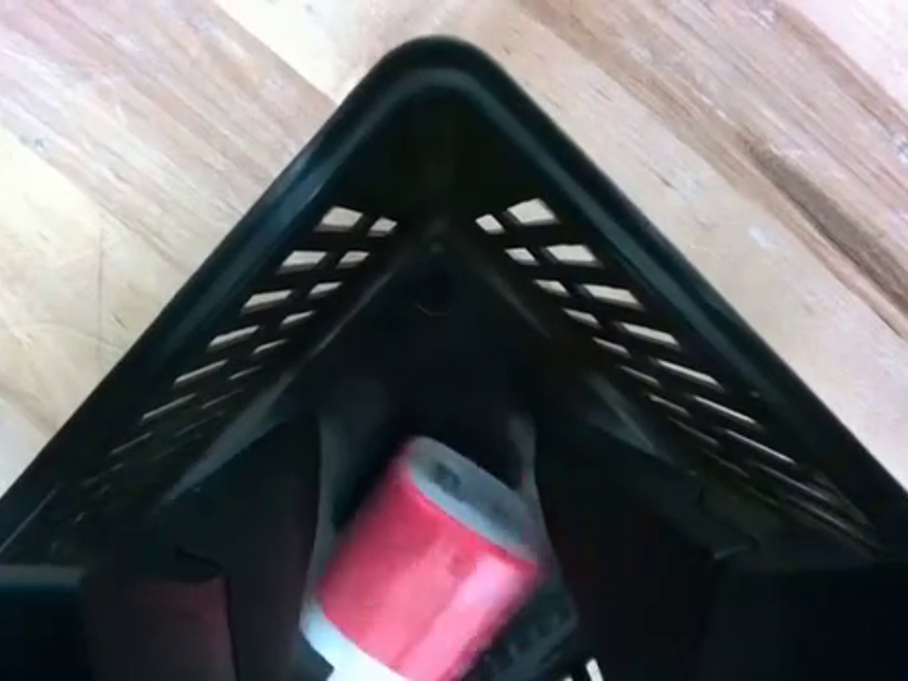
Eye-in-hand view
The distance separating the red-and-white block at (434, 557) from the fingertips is 2 cm.
